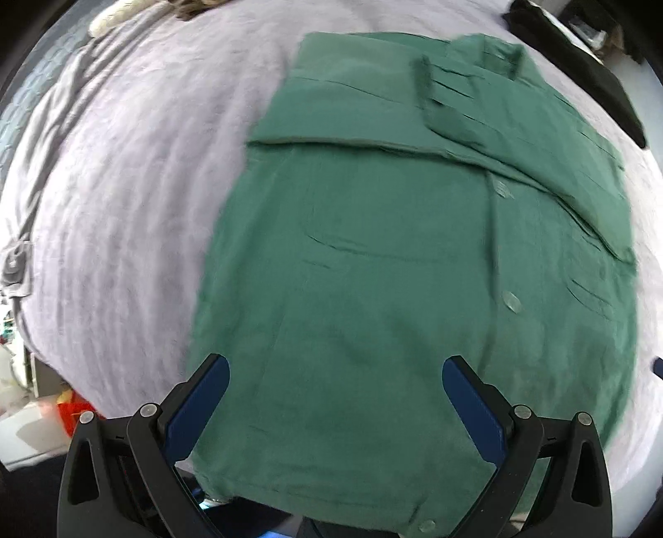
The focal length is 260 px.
How far is the large green button-up shirt at <394, 269> located from the lilac bedspread at <124, 186> in inches? Roughly is fine.
Answer:
Approximately 14 inches.
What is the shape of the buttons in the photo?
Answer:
Round
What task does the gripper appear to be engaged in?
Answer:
Folding or handling a shirt
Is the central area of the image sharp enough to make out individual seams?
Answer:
Yes, seams are discernible
